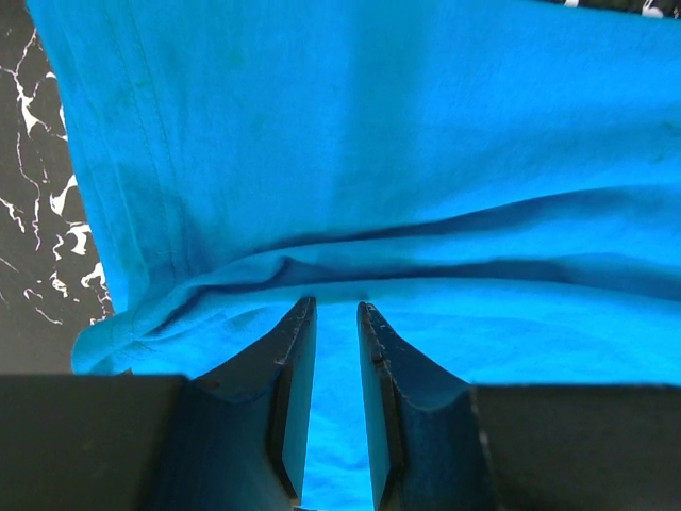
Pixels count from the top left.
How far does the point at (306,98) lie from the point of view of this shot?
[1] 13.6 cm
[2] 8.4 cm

1

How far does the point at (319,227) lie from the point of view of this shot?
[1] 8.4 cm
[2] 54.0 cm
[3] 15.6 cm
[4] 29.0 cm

3

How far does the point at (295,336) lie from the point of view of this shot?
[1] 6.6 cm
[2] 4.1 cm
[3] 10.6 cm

3

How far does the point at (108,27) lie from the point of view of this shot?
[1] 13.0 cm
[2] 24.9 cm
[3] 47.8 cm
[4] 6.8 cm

1

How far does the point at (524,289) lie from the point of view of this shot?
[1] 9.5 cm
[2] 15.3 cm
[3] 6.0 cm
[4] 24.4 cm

2

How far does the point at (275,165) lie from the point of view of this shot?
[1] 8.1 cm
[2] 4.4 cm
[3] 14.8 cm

3

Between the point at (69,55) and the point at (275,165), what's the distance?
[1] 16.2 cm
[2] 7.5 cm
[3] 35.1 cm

2

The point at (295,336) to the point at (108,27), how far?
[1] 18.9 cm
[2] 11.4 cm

2

